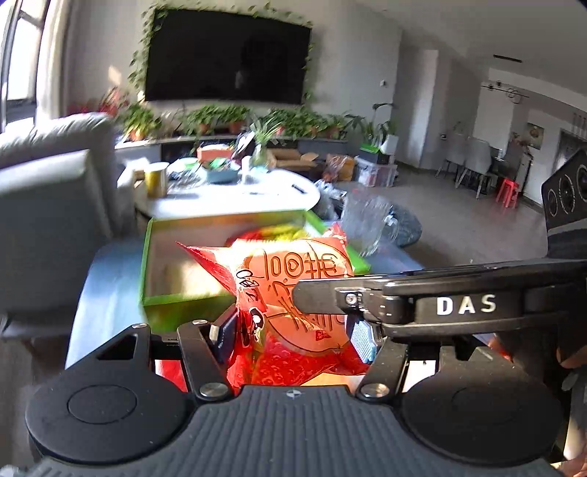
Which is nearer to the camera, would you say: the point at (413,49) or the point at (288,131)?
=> the point at (288,131)
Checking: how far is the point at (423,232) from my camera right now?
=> roughly 1.98 meters
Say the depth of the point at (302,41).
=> roughly 2.10 meters
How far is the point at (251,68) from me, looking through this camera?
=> roughly 2.05 meters
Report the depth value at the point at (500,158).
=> roughly 3.34 meters
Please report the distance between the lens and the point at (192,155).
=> roughly 2.04 meters
